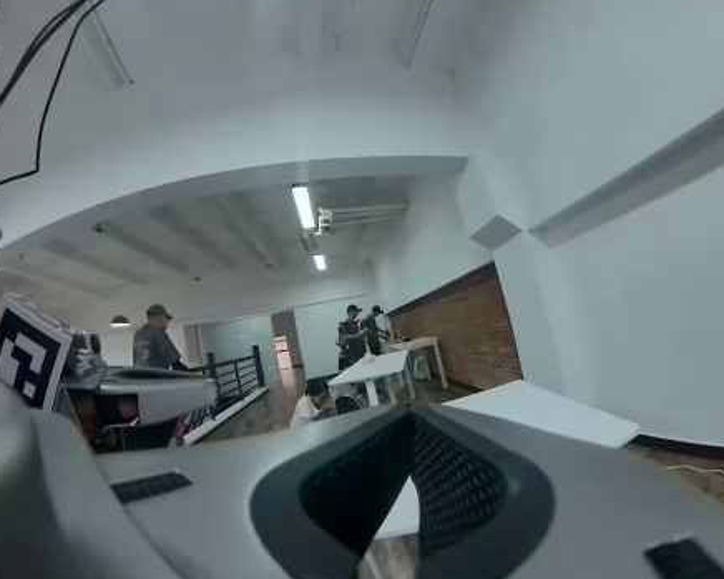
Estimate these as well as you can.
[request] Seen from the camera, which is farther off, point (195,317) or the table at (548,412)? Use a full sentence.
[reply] Out of point (195,317) and the table at (548,412), the one further from the camera is point (195,317).
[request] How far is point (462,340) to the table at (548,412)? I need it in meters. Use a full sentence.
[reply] The 3D distance between point (462,340) and the table at (548,412) comes to 2.30 m.
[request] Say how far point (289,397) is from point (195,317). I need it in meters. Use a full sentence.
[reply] Taking depth into account, point (289,397) and point (195,317) are 2.94 m apart.
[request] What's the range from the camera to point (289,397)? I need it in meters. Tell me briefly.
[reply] Point (289,397) is at a depth of 4.68 m.
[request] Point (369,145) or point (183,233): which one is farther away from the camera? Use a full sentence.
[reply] Of point (369,145) and point (183,233), the camera is farther from point (183,233).
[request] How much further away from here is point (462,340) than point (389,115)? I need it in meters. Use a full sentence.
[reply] The distance from the camera to point (462,340) exceeds that to point (389,115) by 1.24 m.
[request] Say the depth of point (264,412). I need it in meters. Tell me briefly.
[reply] Looking through the camera, point (264,412) is about 4.02 m away.
